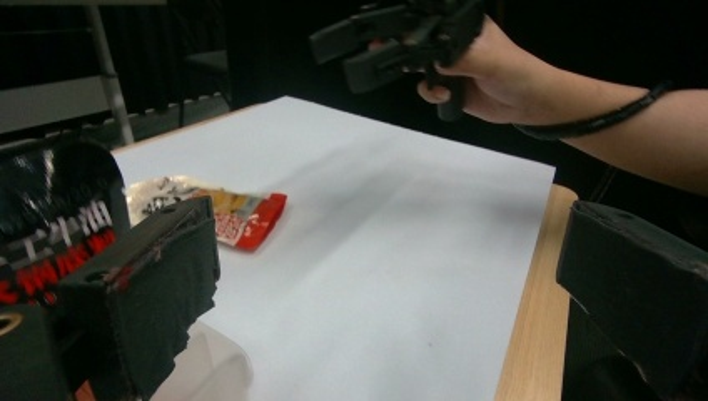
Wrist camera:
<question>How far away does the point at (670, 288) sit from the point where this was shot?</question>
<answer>Maybe 2.5 inches.</answer>
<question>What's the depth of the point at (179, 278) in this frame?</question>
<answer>Roughly 3.0 inches.</answer>
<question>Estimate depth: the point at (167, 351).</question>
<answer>It's about 2.8 inches away.</answer>
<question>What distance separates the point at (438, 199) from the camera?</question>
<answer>The point at (438, 199) sits about 17.1 inches away.</answer>
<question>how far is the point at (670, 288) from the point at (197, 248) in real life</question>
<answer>The distance is about 3.7 inches.</answer>
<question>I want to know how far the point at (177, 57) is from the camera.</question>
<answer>Roughly 89.5 inches from the viewpoint.</answer>
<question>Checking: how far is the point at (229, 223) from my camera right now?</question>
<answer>13.3 inches.</answer>
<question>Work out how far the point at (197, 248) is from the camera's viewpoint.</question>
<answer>3.2 inches, roughly.</answer>
